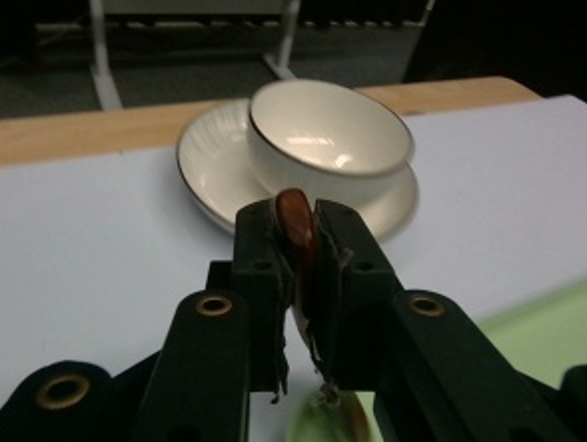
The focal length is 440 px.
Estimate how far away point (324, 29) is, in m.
2.291
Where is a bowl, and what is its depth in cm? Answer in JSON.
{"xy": [328, 139], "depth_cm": 33.5}
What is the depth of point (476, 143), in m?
0.449
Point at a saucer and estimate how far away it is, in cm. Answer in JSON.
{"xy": [220, 179], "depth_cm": 33.3}
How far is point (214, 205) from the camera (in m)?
0.308
